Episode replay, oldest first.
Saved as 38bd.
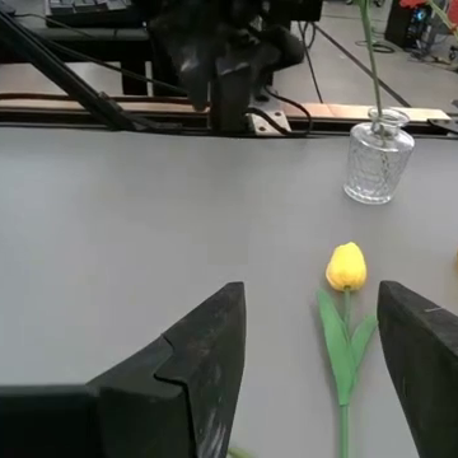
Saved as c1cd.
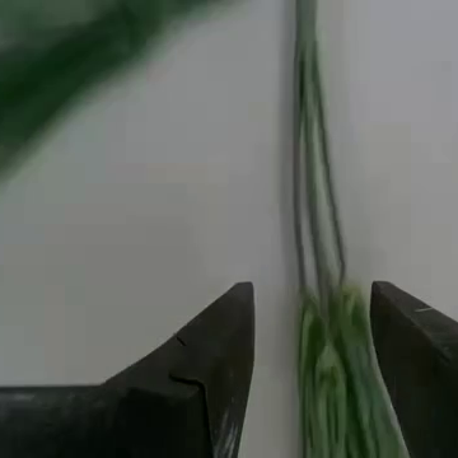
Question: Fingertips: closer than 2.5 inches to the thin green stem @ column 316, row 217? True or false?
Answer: True

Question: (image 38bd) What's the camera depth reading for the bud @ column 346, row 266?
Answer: About 14.2 inches from the camera.

